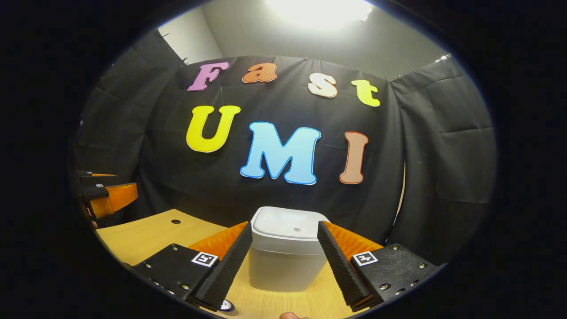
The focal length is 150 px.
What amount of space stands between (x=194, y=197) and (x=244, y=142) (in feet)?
1.39

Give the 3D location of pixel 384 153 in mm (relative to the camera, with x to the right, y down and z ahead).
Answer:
(534, -65, 625)

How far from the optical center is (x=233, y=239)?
10.6 centimetres

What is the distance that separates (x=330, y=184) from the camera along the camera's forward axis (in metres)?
0.62

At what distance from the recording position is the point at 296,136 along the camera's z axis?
613 mm

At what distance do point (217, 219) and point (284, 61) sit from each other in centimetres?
115.9

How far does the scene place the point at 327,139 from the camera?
2.059ft

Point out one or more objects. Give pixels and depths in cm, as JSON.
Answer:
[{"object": "bin", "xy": [283, 257], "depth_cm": 21.5}]

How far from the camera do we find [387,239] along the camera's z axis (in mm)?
549

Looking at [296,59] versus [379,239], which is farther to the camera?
[296,59]

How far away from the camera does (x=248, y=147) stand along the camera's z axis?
621 millimetres

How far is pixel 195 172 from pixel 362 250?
0.75m

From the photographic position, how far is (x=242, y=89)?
2.156 feet

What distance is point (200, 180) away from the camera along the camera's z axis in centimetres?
61.2

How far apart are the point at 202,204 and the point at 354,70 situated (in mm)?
1371

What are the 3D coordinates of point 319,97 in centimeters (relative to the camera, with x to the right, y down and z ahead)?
(18.0, -40.6, 66.1)
